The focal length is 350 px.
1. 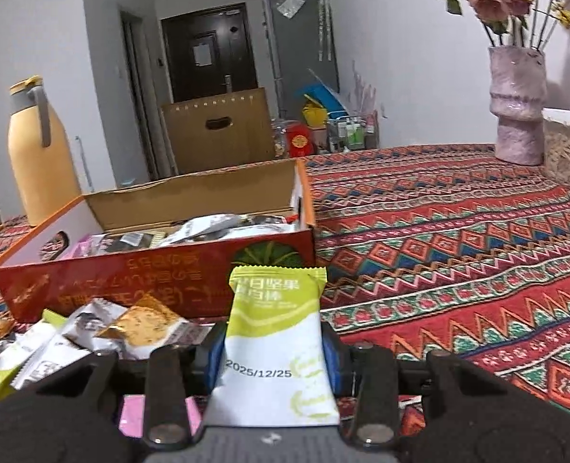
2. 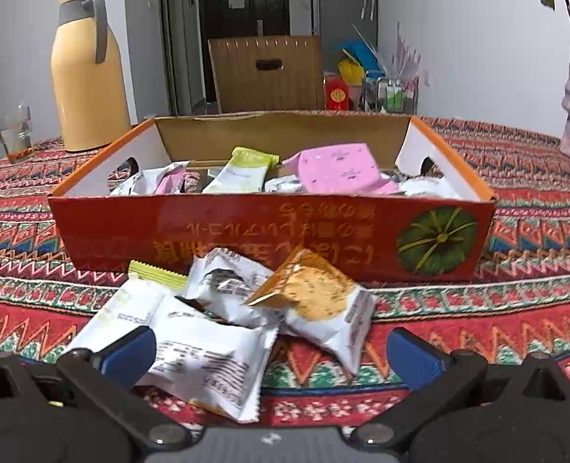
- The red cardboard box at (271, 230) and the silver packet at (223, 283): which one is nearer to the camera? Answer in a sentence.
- The silver packet is nearer.
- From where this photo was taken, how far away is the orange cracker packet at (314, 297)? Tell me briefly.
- Maybe 184 millimetres.
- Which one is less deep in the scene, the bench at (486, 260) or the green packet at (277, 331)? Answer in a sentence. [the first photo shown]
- The closer one is the green packet.
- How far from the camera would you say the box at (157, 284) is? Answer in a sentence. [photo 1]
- The camera is 264 millimetres from the box at (157, 284).
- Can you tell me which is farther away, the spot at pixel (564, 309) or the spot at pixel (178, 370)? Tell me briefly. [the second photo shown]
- The spot at pixel (564, 309), I'd say.
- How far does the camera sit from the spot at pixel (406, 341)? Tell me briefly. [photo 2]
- Close to 115 millimetres.
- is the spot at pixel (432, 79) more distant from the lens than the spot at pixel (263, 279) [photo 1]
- Yes.
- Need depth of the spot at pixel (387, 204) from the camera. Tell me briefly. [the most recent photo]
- Roughly 209 millimetres.
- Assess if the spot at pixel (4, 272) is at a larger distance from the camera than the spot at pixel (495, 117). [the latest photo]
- No.
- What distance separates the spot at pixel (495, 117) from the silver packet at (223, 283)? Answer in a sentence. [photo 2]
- They're about 1292 millimetres apart.
